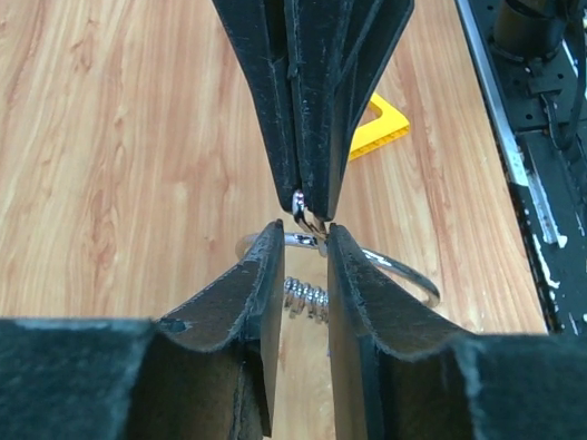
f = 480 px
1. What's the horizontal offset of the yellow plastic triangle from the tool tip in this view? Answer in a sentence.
The left-right offset of the yellow plastic triangle with respect to the end effector is 7.2 cm to the right.
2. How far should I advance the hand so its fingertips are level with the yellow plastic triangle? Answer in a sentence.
The forward distance from the fingertips along the gripper's axis to the yellow plastic triangle is 23.2 cm.
